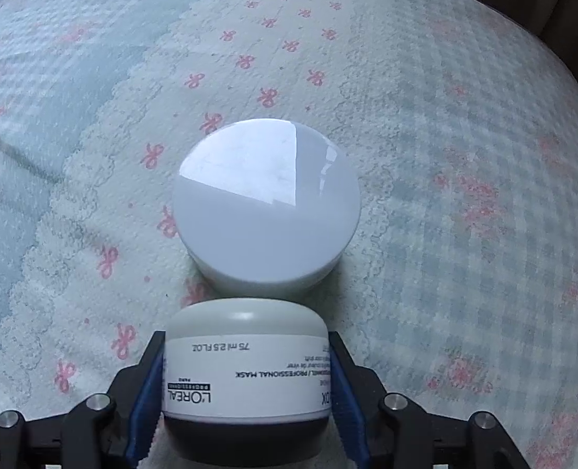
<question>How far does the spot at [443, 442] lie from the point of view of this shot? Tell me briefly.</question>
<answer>Looking through the camera, the spot at [443, 442] is about 6.3 cm away.</answer>
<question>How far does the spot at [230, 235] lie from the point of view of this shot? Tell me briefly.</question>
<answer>Looking through the camera, the spot at [230, 235] is about 10.2 cm away.</answer>
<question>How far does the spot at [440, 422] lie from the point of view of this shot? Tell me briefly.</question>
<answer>Looking through the camera, the spot at [440, 422] is about 7.1 cm away.</answer>
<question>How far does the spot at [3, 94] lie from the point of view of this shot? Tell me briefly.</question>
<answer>Looking through the camera, the spot at [3, 94] is about 17.7 cm away.</answer>
